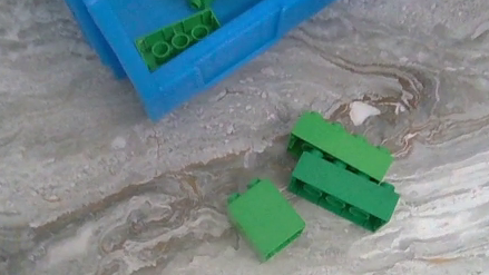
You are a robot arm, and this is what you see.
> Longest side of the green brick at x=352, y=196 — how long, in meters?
0.063 meters
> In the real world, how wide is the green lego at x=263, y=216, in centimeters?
3.4 centimeters
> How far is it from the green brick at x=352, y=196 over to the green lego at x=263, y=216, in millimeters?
56 millimeters
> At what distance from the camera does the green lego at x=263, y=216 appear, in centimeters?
26.5 centimeters
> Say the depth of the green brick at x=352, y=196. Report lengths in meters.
0.265 meters
